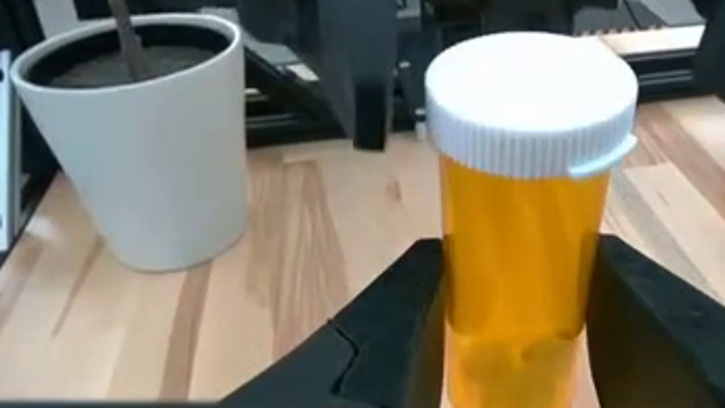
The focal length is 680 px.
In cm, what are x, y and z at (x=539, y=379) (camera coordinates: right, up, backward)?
(2.8, -2.7, -10.4)

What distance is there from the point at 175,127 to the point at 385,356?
371mm

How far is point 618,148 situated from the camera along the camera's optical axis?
0.268ft

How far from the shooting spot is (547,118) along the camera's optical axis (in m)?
0.08

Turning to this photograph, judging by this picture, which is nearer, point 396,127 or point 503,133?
point 503,133

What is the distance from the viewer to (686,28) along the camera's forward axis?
738 mm

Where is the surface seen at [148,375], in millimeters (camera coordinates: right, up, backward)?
(-118, -95, -402)

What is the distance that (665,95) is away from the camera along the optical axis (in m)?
0.61

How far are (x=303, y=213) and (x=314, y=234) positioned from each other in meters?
0.03

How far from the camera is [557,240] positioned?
0.289 feet

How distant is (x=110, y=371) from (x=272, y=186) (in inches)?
7.84

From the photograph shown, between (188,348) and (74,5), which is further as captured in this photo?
(74,5)

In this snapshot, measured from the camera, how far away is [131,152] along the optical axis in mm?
417

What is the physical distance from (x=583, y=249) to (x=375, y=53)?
4.6cm

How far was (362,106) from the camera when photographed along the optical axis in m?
0.11

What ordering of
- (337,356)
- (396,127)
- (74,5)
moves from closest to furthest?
(337,356) → (396,127) → (74,5)

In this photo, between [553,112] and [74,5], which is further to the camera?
[74,5]

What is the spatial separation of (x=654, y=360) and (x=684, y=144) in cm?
53.8

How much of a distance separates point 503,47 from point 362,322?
1.68 inches

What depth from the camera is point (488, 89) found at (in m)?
0.08

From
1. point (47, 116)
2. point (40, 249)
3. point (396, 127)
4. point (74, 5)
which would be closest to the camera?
point (47, 116)

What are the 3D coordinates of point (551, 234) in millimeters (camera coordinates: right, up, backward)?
(25, -4, -87)

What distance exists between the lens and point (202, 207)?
0.46 meters
